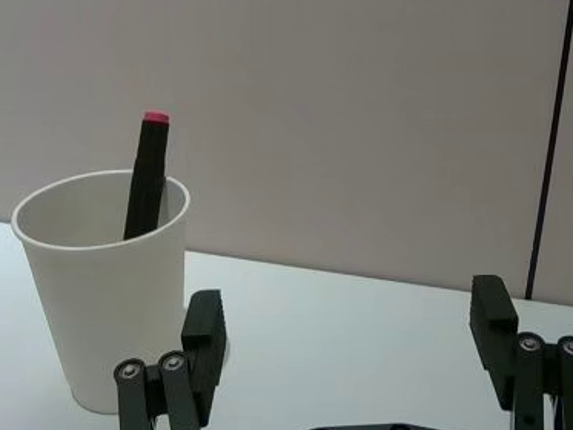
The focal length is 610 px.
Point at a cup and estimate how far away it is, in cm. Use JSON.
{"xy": [109, 289], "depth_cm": 28.9}
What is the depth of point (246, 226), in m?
0.480
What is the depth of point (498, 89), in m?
0.397
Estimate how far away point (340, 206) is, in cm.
45.5
